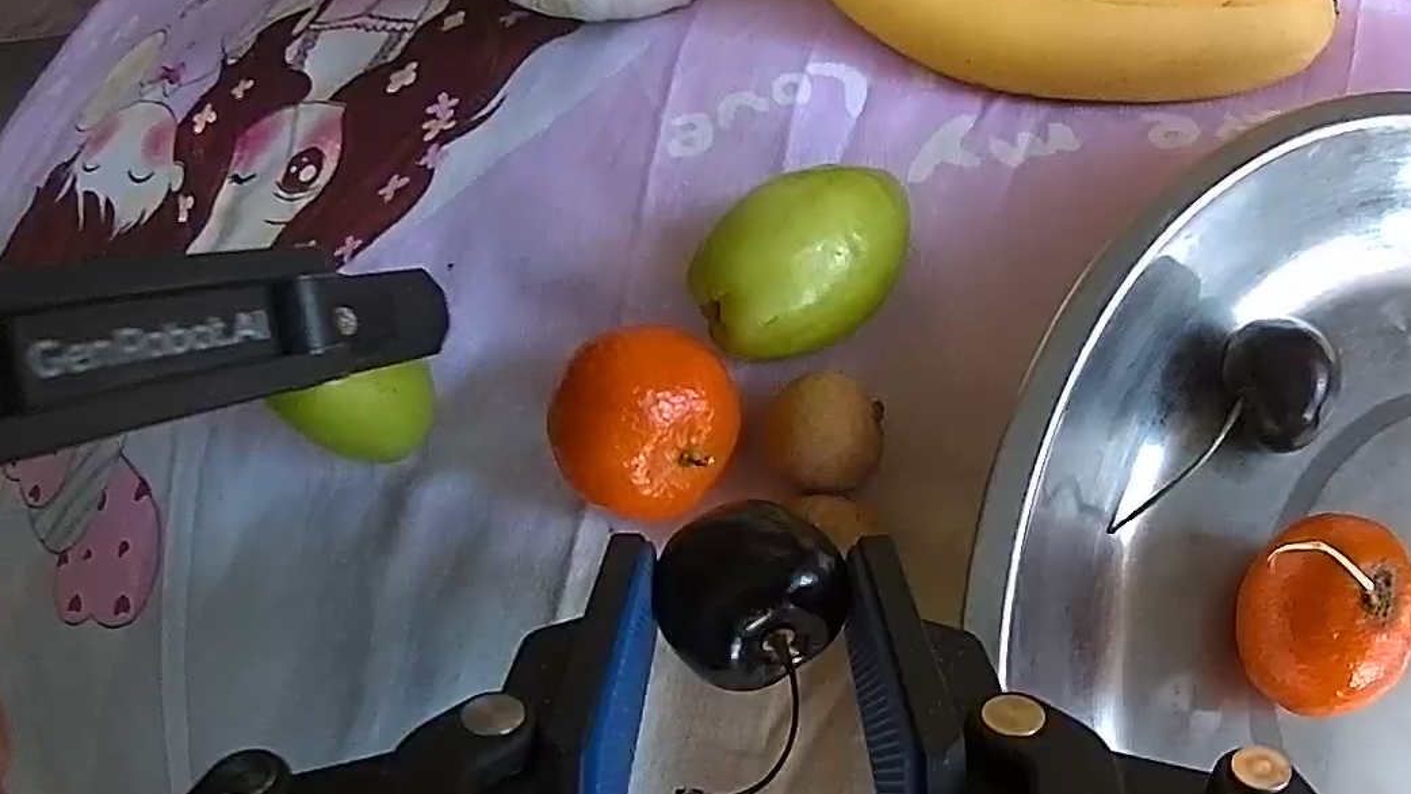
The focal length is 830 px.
How far into the scene is the dark cherry at [744, 572], counting from the camera?
A: 0.235 m
B: 0.050 m
C: 0.109 m
D: 0.023 m
C: 0.109 m
width check, the green pear-shaped fruit at [811, 248] vs 0.02 m: is it wider
A: No
B: Yes
B: Yes
I want to know how far the tangerine at [646, 408] is from the camera.
A: 0.157 m
B: 0.255 m
A: 0.157 m
Does the tangerine at [646, 408] measure less than 0.015 m from side to side?
A: Yes
B: No
B: No
